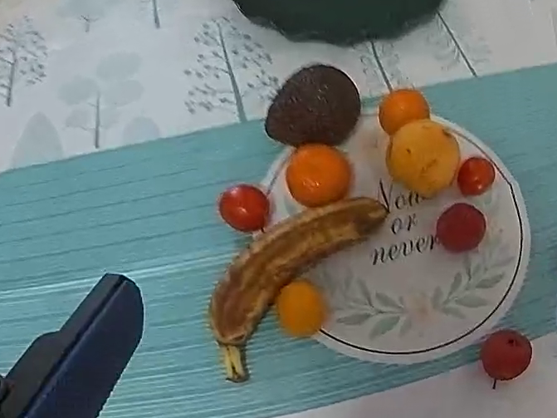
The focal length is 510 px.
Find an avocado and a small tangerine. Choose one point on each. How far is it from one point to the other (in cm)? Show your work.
Avocado: at (313, 105), depth: about 36.2 cm
Small tangerine: at (300, 308), depth: about 30.3 cm
Offset across the image: about 12.9 cm
Depth offset = 36.2 - 30.3 = 5.9 cm
Straight-line distance = sqrt(offset across the image^2 + depth offset^2) = sqrt(12.9^2 + 5.9^2) = 14.2 cm
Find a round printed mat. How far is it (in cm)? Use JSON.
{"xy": [432, 306], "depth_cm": 33.2}
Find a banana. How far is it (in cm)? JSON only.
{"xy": [286, 268], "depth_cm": 31.6}
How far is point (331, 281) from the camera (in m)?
0.340
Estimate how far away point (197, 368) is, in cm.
30.1
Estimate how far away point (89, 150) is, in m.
0.390
